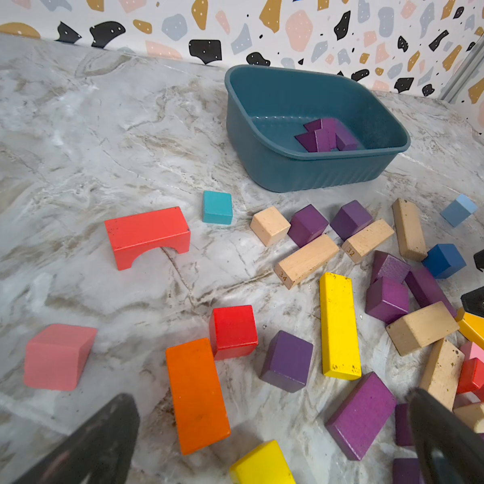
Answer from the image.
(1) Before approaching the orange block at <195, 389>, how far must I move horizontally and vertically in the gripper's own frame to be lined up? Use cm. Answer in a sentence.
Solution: To center the orange block at <195, 389> on the tool axis, the gripper moves 4.9 cm left and 6.3 cm down.
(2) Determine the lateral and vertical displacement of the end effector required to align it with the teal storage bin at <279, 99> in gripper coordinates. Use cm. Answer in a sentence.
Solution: The in-plane displacement from the gripper axis to the teal storage bin at <279, 99> amounts to 0.7 cm right and 8.9 cm up.
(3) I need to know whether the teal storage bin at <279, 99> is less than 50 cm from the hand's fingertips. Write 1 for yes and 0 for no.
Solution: 1
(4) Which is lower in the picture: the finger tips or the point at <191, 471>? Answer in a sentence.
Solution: The point at <191, 471> is lower in the picture.
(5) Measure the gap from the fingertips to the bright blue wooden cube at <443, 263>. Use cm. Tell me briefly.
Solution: About 29.3 cm from the bright blue wooden cube at <443, 263>.
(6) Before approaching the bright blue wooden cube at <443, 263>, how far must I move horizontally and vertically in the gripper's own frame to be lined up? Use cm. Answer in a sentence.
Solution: To center the bright blue wooden cube at <443, 263> on the tool axis, the gripper moves 19.4 cm right and 6.8 cm down.
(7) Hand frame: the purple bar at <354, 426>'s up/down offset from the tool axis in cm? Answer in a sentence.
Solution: I'd say 11.0 cm down.
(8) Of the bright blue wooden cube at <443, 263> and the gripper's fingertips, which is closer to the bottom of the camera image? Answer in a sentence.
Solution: The gripper's fingertips are closer to the bottom edge than the bright blue wooden cube at <443, 263>.
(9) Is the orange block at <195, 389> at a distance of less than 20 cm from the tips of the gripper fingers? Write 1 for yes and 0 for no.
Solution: 1
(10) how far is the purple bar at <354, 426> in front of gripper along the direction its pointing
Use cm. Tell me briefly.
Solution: 6.0 cm forward.
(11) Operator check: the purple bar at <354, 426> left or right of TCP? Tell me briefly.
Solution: Right, I think.
